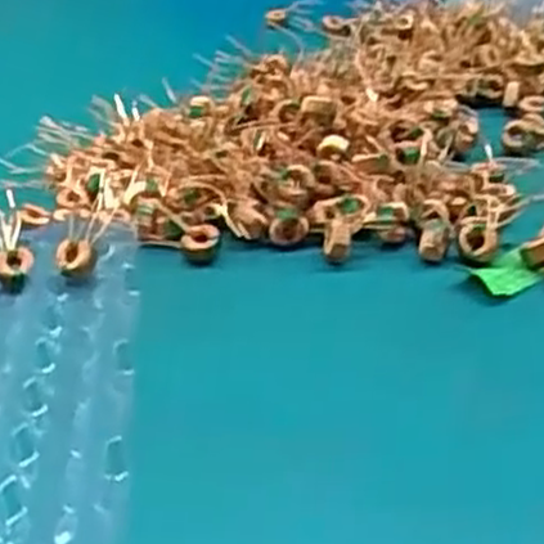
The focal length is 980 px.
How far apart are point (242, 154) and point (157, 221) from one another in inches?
2.89

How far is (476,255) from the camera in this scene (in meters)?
0.536

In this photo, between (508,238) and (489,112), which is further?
(489,112)

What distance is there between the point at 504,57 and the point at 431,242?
0.847 feet

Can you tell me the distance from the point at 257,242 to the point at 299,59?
181 millimetres

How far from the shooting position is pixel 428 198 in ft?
1.895

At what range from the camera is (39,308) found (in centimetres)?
47.9

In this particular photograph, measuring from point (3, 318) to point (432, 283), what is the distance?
224 mm

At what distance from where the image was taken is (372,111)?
2.075 feet

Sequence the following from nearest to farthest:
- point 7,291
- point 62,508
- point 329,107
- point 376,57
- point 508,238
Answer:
point 62,508, point 7,291, point 508,238, point 329,107, point 376,57

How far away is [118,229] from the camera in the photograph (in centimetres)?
55.3

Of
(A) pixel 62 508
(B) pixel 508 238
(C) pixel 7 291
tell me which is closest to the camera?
(A) pixel 62 508

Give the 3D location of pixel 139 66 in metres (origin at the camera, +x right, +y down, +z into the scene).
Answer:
(-0.177, -0.276, 1.294)

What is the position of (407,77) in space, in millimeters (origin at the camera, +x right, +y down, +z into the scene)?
(95, -138, 698)

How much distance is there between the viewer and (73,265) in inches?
20.13

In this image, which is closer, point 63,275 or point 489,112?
point 63,275

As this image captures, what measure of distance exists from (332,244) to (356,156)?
75mm

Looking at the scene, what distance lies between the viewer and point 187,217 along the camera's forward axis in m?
0.556

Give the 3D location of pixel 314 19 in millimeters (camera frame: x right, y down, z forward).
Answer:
(39, -230, 891)

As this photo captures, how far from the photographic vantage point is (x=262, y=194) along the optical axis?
573 millimetres

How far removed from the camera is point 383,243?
562 mm

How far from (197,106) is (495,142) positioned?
20.2 cm

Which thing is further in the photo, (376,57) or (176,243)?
(376,57)
